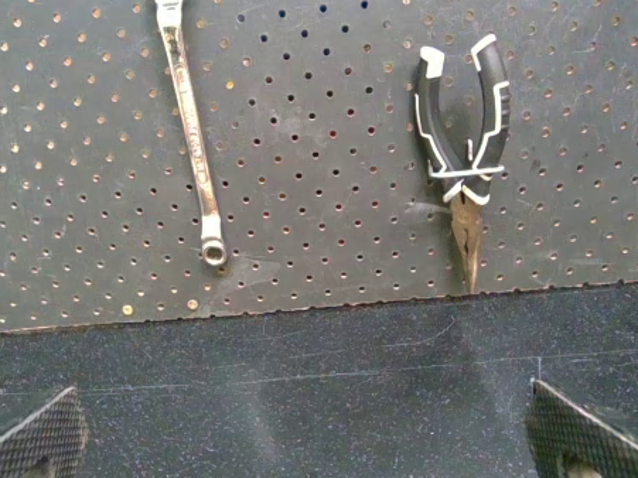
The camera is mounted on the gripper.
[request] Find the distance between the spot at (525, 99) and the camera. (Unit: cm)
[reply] About 31.2 centimeters
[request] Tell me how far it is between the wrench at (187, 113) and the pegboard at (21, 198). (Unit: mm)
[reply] About 144 millimeters
